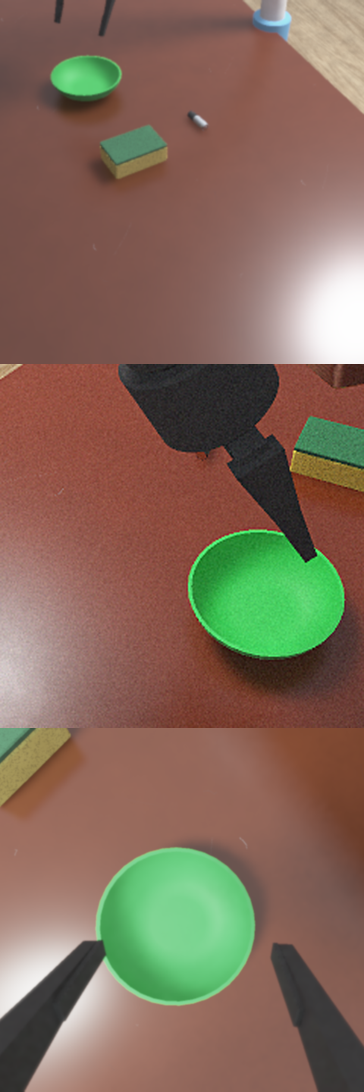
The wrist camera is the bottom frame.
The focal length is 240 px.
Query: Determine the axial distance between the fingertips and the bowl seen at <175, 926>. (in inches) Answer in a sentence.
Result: Projected onto the approach axis, the distance from the fingertips to the bowl seen at <175, 926> comes to 4.4in.
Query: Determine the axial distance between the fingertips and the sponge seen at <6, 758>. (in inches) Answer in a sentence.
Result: Projected onto the approach axis, the distance from the fingertips to the sponge seen at <6, 758> comes to 5.4in.
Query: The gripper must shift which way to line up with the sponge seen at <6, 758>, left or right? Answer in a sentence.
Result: The sponge seen at <6, 758> is positioned to the gripper's left.
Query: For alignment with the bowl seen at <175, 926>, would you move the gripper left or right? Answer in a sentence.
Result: Relative to my fingers, the bowl seen at <175, 926> is on my left.
